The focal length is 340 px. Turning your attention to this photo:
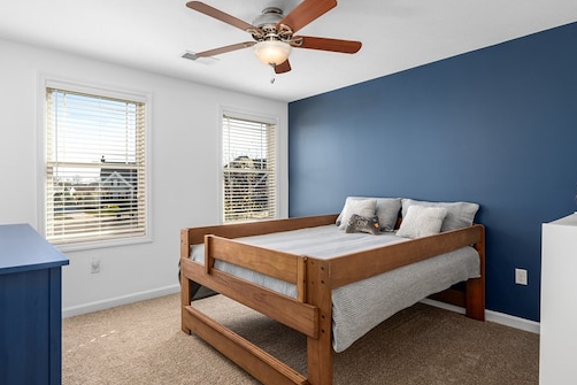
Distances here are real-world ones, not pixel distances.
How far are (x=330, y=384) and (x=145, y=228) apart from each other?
252 cm

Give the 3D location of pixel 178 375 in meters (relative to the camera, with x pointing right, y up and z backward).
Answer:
(-0.68, -1.12, -2.14)

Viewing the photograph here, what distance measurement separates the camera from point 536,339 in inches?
105

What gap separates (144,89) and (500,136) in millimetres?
3333

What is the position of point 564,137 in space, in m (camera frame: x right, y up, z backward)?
(2.06, 0.42, -2.60)

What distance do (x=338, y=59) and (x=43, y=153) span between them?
270cm

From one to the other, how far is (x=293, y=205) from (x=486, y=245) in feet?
7.99

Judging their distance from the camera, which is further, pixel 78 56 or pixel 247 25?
pixel 78 56

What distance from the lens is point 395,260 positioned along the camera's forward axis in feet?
6.78

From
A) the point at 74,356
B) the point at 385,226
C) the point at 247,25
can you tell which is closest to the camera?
the point at 247,25

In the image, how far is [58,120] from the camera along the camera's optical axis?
2.97 meters

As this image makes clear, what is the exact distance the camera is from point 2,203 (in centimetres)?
268

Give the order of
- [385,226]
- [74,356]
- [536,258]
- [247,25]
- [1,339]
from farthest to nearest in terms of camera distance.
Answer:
[385,226] > [536,258] > [74,356] > [247,25] > [1,339]

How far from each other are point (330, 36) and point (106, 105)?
2.22m

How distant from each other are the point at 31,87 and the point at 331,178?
316 centimetres

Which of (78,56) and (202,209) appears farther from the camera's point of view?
(202,209)

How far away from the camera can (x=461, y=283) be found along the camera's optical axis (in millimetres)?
3226

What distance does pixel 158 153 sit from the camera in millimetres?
3523

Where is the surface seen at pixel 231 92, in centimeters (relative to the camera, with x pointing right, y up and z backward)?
(-70, 123, -413)

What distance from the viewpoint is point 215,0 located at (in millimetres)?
2085

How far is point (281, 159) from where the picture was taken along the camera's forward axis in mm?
4756

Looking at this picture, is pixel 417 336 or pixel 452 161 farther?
pixel 452 161

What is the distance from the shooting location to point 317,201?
4487 millimetres
